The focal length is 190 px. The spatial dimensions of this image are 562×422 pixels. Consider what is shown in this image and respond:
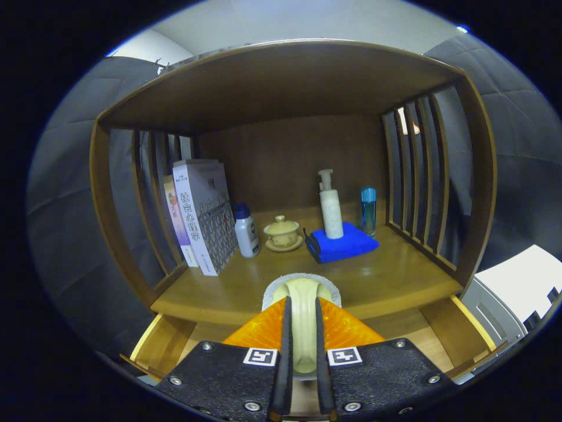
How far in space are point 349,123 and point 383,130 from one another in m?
0.09

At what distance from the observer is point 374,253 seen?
354mm

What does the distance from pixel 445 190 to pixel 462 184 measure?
0.76m

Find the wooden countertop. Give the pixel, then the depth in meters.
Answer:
(396, 281), 0.252 meters

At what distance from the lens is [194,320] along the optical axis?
0.734 feet

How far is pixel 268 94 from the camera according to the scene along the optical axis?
276 mm

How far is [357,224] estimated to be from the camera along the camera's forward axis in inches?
20.05

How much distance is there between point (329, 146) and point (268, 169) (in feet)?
0.57

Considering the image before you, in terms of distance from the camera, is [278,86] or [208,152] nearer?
[278,86]

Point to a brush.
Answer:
(301, 285)

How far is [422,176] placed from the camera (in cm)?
30.4

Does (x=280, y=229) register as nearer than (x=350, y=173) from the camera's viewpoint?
Yes

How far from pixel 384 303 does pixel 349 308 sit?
0.05 metres

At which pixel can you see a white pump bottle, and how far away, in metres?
(331, 206), 0.420 metres

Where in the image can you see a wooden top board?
(284, 82)

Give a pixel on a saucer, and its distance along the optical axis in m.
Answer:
[277, 249], 0.418 m

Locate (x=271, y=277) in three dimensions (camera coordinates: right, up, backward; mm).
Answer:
(-20, -139, -332)

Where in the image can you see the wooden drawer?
(163, 344)

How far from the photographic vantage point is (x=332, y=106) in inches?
14.18

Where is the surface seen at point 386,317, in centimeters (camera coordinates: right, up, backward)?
(13.7, -16.5, -19.1)

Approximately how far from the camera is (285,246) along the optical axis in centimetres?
41.9

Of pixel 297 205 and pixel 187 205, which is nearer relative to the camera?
pixel 187 205

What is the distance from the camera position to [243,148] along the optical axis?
0.48 meters
